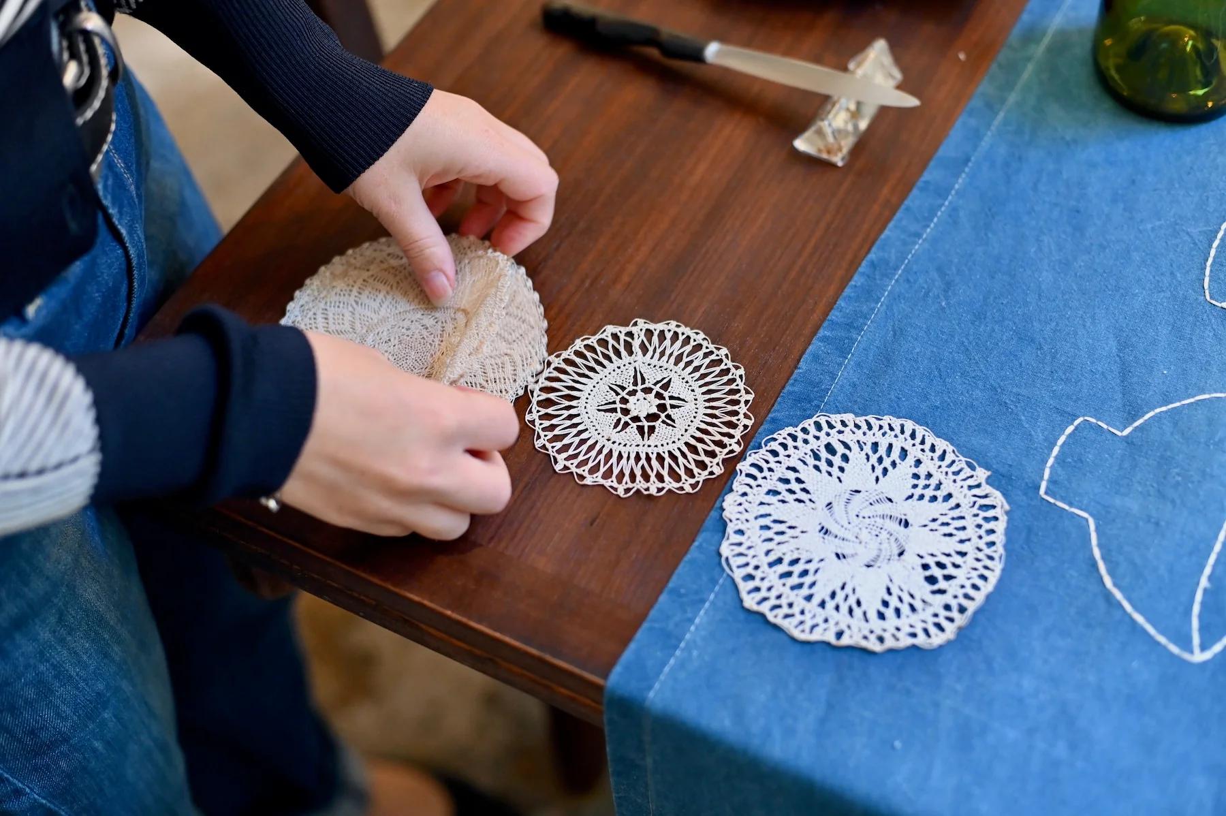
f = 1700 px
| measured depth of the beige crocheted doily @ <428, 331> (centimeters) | 91 |
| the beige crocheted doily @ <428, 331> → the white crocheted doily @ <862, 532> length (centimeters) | 26 |
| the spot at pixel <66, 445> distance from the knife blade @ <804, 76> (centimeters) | 47 |
